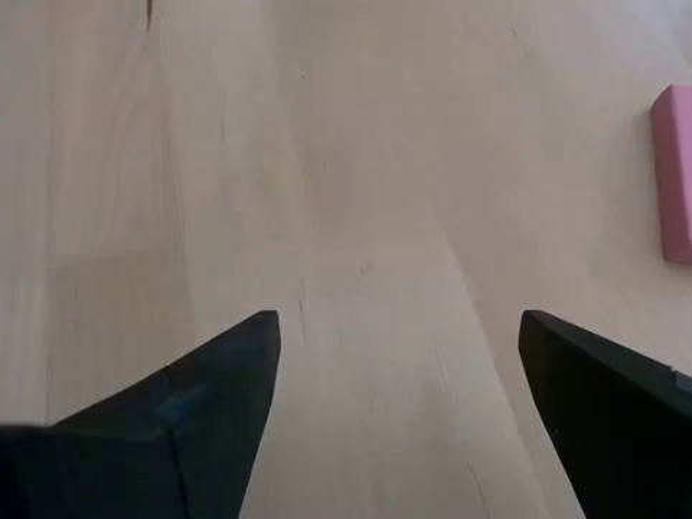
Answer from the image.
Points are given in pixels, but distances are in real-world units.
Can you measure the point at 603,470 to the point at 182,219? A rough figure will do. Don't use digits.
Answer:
Six inches.
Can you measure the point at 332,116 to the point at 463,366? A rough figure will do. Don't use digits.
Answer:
Four inches.
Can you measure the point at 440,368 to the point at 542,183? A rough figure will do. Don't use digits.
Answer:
Three inches.
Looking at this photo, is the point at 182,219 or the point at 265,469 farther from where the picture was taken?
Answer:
The point at 182,219.
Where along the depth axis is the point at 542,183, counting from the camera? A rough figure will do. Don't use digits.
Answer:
Seven inches.
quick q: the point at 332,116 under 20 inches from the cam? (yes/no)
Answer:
Yes.
